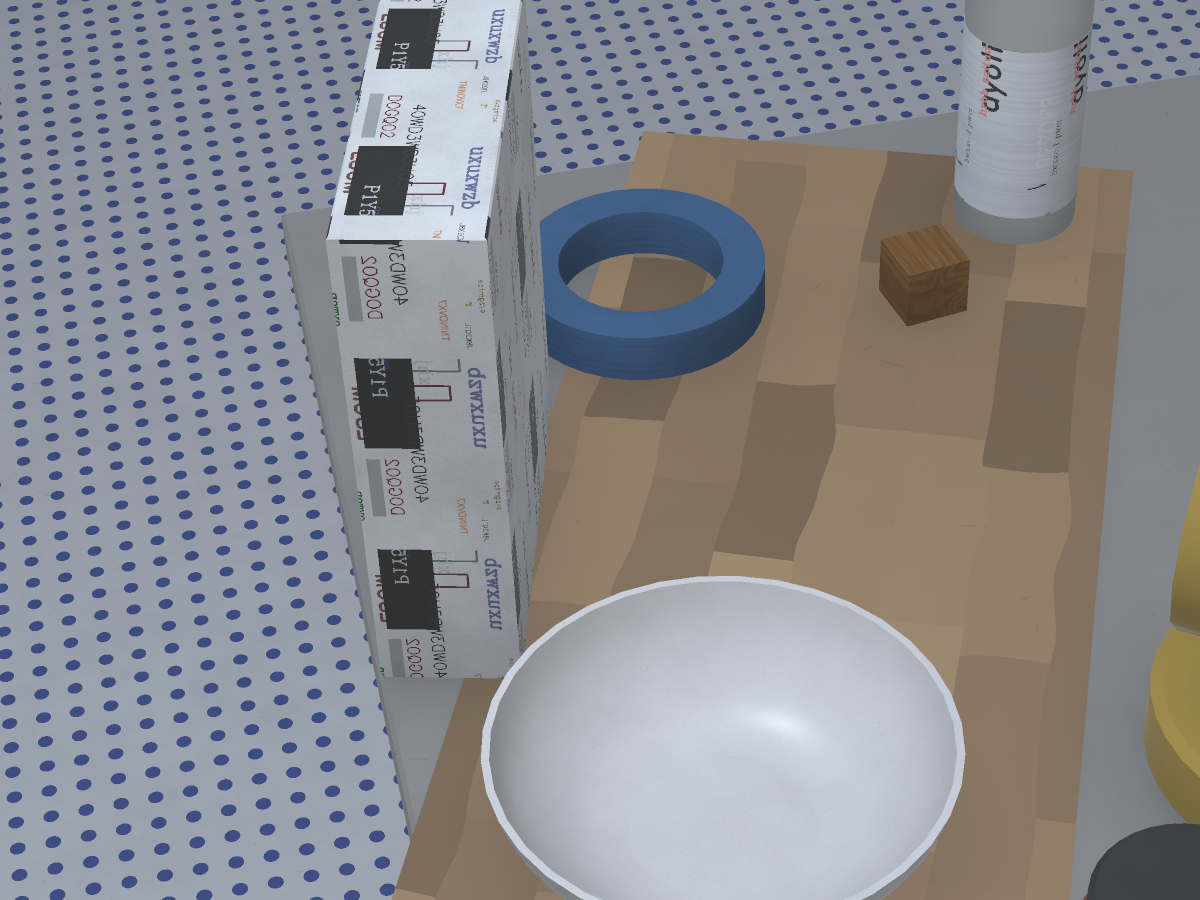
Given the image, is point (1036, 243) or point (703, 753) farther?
point (1036, 243)

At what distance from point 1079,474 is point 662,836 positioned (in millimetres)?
270

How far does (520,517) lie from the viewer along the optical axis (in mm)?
1063

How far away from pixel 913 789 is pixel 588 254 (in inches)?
14.76

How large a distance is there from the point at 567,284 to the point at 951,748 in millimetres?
374

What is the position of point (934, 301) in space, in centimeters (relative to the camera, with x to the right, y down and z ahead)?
(15.2, -6.8, 123.1)

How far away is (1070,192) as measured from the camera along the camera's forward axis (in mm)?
1275

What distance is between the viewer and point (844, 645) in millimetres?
1033

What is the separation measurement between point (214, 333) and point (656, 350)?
1.493 metres

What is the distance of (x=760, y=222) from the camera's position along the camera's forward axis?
1301mm

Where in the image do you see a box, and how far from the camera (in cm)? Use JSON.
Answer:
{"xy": [444, 333], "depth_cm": 96.1}

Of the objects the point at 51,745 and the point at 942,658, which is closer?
the point at 942,658

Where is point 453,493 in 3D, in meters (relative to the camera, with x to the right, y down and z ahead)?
(-0.055, 0.016, 1.011)

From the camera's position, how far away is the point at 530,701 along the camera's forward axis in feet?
3.333

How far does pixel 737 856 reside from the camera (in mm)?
996

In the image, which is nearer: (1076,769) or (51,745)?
(1076,769)

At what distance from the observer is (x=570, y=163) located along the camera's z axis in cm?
283.7

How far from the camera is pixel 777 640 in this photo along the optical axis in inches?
41.14

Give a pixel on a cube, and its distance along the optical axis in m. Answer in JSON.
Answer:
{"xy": [924, 274], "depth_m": 1.219}
